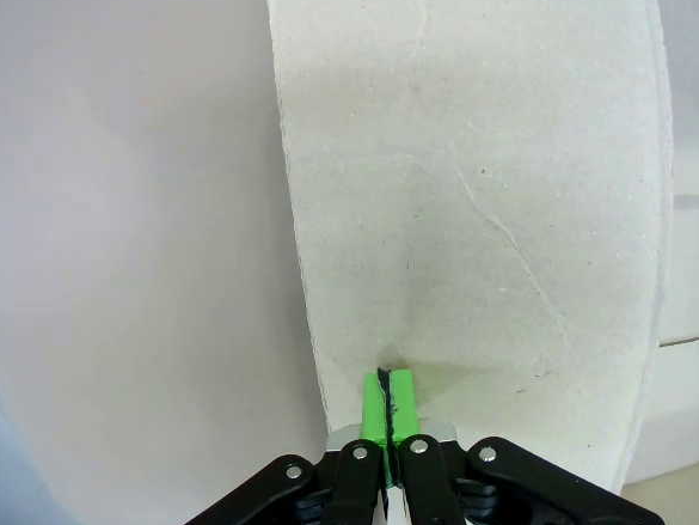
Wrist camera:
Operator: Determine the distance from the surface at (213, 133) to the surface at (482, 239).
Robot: 142 millimeters
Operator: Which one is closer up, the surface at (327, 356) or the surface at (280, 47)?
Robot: the surface at (280, 47)
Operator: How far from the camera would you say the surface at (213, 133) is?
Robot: 204 millimeters
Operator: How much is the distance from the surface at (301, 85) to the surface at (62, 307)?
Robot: 196 millimeters
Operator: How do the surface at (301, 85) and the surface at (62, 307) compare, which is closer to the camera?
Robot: the surface at (301, 85)
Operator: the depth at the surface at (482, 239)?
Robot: 139 millimeters
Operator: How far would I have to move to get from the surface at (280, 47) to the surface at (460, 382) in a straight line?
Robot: 134 millimeters
